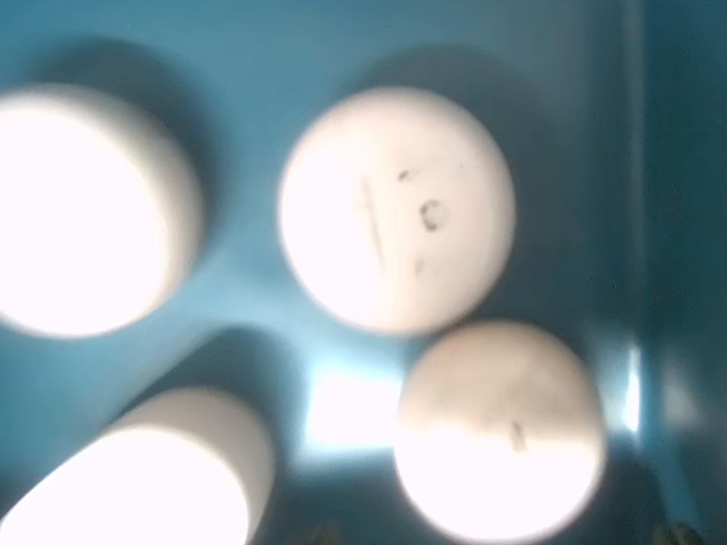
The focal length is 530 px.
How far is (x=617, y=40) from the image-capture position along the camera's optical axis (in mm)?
112

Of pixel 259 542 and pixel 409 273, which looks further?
pixel 259 542

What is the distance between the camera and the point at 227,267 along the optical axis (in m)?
0.143

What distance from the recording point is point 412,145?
10.5 centimetres

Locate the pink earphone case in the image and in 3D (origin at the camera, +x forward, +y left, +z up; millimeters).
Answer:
[499, 432], at (116, -30, -33)

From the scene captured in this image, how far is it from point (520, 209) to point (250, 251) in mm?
66

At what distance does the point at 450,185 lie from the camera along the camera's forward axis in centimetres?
10.5

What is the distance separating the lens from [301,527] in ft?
0.514

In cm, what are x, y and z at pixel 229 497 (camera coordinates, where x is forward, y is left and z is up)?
(12.8, 2.7, -4.5)

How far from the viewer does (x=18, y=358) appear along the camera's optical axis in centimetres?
15.9

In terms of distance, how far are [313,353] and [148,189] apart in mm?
52

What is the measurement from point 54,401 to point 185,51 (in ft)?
0.297

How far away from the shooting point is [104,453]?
130mm

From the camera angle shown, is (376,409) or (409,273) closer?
(409,273)

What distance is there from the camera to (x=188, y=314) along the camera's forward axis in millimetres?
148

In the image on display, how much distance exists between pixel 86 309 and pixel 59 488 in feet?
0.119

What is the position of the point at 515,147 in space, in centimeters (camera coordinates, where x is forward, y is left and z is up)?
(12.3, -3.7, 2.8)
